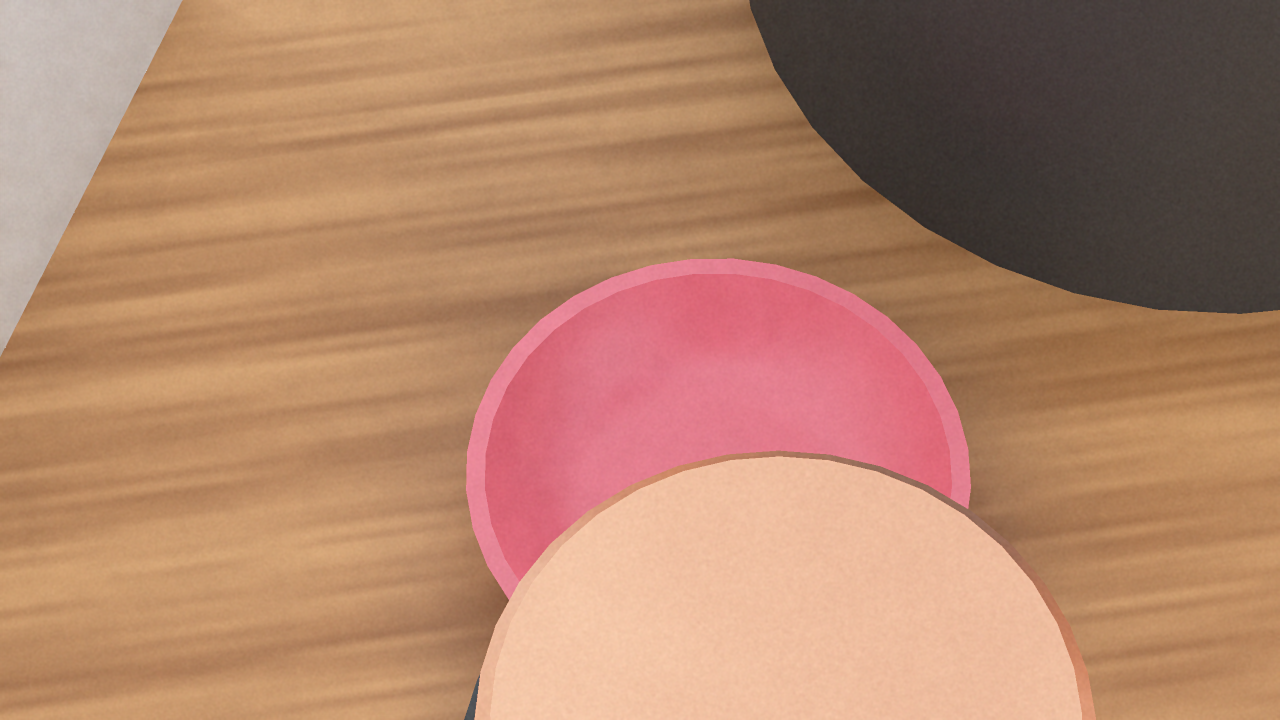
**Where along the depth axis is the surface at column 315, row 692, counting from the camera?**
497 millimetres

**How far does the surface at column 815, row 10 lie from the point of view of this shot?**
526 millimetres

**Let me know the depth of the surface at column 1142, row 277.**
528 millimetres

